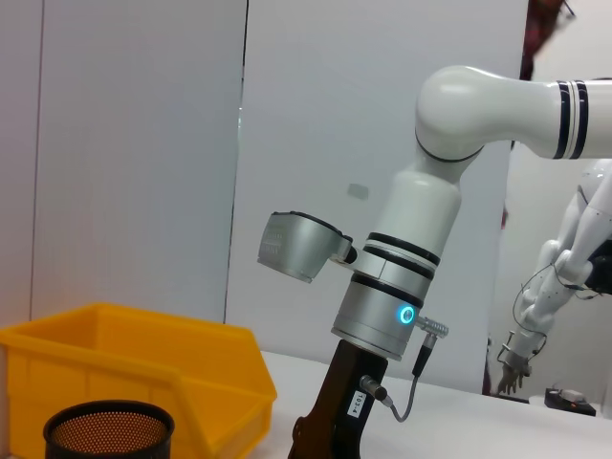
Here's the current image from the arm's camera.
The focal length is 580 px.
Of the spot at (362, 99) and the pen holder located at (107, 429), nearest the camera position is the pen holder located at (107, 429).
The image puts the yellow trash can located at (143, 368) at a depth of 18.3 inches.
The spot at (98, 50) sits 23.5 inches from the camera.
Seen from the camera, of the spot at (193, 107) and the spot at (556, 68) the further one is the spot at (556, 68).
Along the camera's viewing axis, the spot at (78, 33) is 22.4 inches out.
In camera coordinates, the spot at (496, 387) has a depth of 82.2 inches.
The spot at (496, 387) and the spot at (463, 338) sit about 55.0 inches from each other.
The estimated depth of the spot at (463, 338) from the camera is 32.8 inches.
